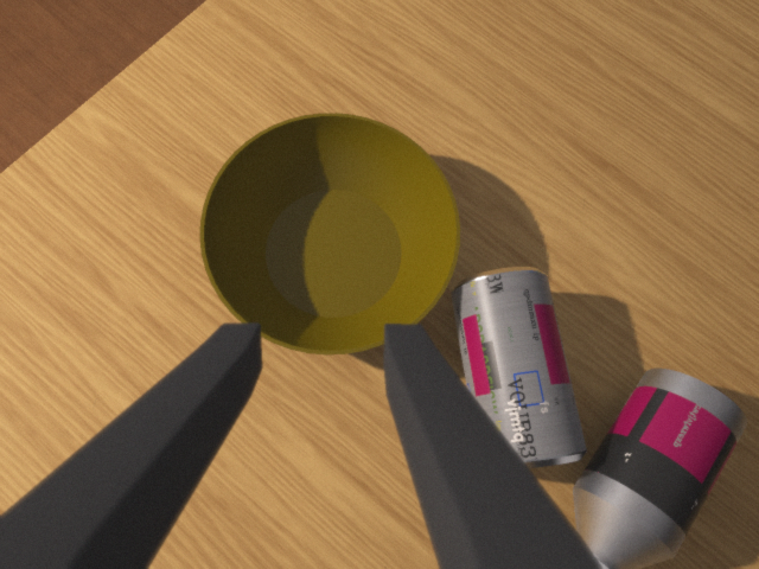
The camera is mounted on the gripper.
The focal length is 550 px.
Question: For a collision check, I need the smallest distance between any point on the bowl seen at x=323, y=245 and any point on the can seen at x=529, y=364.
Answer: ~9 mm

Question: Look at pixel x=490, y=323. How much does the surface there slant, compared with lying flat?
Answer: ~34°

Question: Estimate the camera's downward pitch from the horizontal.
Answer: ~73°

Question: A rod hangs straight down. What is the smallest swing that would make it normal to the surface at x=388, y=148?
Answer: ~63°

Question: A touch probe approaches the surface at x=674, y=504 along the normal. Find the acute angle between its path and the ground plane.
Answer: ~79°

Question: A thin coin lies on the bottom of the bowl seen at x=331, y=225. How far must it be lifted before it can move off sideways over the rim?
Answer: ~50 mm

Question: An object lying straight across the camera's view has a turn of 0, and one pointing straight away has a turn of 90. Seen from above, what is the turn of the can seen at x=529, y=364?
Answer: ~83°

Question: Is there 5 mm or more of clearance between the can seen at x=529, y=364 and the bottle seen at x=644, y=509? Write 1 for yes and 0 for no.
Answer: 1

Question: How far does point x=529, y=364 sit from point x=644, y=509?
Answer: ~102 mm

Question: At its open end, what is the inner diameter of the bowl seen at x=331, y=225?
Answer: ~165 mm

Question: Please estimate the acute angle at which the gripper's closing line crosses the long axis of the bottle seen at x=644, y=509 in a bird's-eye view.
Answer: ~52°

